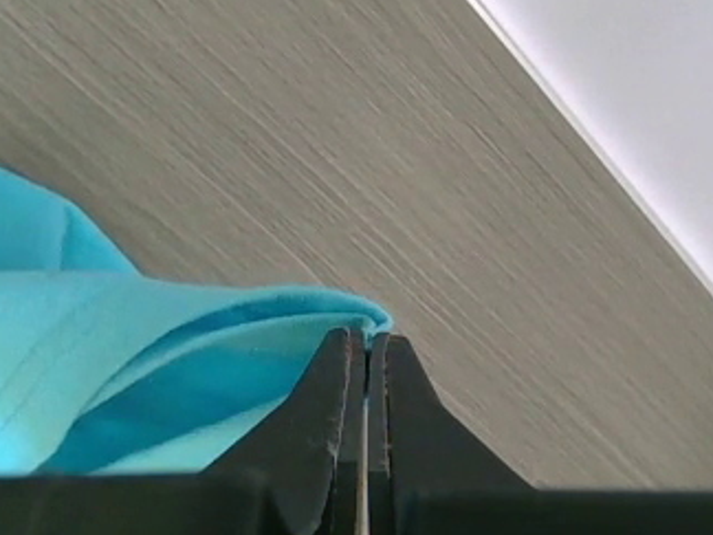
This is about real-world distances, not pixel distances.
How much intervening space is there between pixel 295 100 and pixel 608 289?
0.846 ft

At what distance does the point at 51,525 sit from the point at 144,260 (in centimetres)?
41.0

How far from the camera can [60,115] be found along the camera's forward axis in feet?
1.357

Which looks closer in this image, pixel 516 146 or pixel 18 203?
pixel 18 203

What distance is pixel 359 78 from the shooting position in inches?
19.37

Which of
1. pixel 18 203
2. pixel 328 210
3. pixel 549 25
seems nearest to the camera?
pixel 18 203

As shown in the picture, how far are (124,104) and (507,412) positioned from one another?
0.296 metres

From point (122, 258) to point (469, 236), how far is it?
0.213 metres

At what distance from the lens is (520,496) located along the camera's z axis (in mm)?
35

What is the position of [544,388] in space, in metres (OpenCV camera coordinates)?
(0.122, 0.078, 0.559)

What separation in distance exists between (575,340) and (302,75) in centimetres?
25.3

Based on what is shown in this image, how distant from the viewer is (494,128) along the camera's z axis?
53.9cm

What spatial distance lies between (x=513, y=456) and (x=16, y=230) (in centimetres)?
32.7

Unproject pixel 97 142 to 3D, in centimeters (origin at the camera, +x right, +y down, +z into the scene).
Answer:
(-12.6, -6.1, 42.2)

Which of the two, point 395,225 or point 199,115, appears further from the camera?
point 395,225

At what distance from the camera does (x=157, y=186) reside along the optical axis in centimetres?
43.7

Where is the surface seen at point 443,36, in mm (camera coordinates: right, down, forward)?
(53, -141, 520)

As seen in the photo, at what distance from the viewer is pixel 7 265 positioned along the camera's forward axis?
0.390 metres

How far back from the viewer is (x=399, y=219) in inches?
19.87

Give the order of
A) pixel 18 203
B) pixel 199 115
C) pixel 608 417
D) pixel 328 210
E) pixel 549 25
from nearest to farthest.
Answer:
pixel 18 203
pixel 199 115
pixel 328 210
pixel 549 25
pixel 608 417

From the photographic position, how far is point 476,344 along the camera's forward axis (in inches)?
20.98

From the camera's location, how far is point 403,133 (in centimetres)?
50.6

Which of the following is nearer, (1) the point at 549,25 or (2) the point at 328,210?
(2) the point at 328,210
